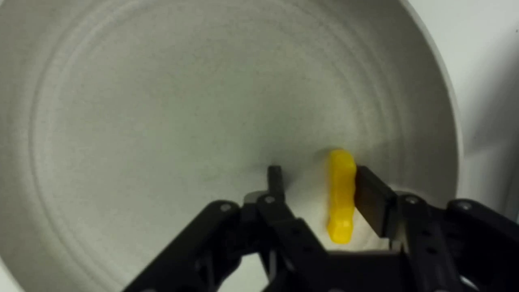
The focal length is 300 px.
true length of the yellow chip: 5.5 cm.
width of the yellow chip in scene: 1.4 cm.
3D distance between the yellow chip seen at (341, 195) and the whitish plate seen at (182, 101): 10.4 cm.
